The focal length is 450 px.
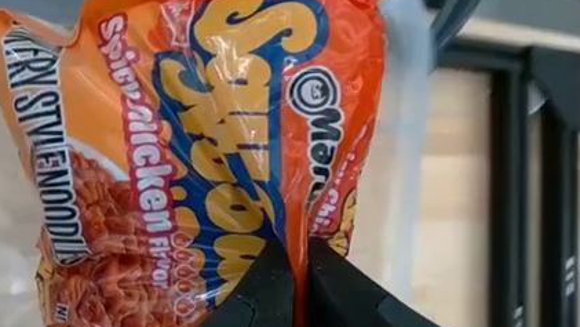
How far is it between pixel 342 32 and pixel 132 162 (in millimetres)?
60

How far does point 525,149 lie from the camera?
0.353 meters

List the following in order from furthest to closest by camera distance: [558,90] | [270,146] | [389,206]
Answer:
[558,90] → [389,206] → [270,146]

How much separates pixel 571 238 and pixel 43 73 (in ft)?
1.278

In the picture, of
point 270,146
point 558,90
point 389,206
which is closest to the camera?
point 270,146

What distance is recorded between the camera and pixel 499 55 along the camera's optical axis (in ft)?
1.125

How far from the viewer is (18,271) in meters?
0.223

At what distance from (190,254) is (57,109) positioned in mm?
50

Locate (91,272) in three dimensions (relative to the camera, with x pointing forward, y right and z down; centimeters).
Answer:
(11.4, -5.3, 2.9)

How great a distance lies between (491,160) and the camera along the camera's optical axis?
1.174 feet

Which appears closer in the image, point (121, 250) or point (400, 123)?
point (121, 250)

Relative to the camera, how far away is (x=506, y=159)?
351 millimetres

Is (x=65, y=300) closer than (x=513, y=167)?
Yes

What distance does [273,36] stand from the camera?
106 millimetres

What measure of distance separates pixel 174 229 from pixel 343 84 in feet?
0.178

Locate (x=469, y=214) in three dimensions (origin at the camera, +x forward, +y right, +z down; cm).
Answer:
(34.9, 13.5, 3.9)

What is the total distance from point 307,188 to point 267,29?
38mm

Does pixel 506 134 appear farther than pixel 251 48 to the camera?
Yes

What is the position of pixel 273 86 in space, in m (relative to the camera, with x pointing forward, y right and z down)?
(0.104, -0.004, -0.018)

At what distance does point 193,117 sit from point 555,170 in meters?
0.346

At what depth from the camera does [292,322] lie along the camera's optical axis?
0.068 meters

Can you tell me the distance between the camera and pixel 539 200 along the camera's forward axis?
0.366 m

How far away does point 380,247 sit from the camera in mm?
316
